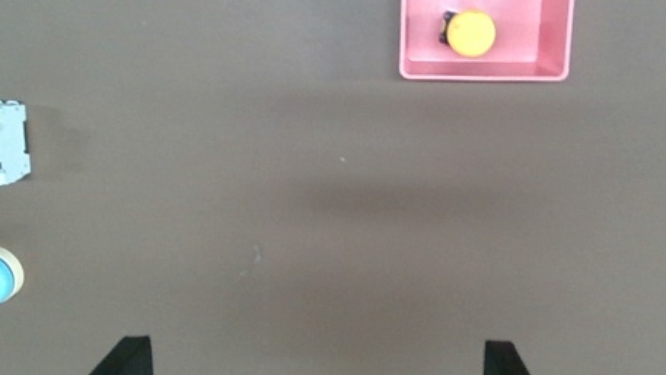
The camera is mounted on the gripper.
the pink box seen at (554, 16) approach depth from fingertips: 35.9 cm
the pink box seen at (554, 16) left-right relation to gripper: right
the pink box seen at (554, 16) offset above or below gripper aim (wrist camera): up by 13.8 cm
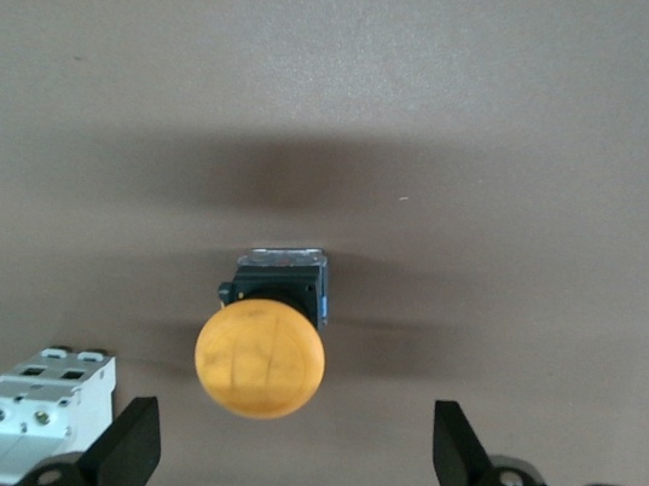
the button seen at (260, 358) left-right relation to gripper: left
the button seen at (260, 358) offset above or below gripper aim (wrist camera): up by 2.9 cm
